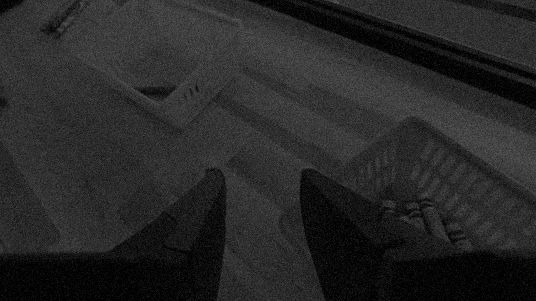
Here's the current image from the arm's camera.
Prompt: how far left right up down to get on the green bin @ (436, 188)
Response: right 12 cm / down 6 cm

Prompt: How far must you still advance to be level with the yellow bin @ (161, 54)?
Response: 30 cm

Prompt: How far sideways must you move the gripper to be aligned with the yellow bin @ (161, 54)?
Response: left 10 cm

